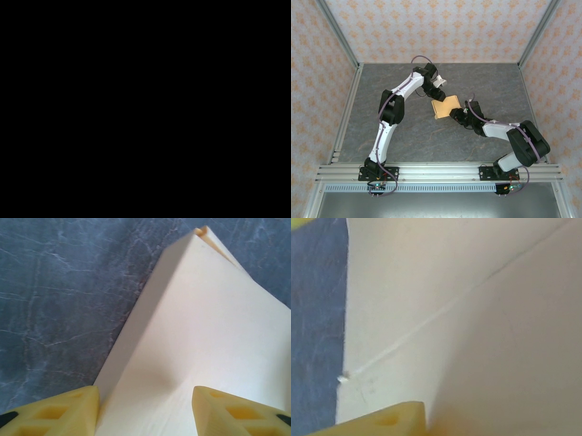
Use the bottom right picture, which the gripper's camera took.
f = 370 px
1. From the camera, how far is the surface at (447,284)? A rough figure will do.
roughly 10 centimetres
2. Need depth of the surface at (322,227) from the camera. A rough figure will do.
roughly 37 centimetres
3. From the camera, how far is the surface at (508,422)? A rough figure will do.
roughly 8 centimetres
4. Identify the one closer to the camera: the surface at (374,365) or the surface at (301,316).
the surface at (374,365)
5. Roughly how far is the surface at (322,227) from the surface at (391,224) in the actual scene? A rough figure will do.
roughly 25 centimetres
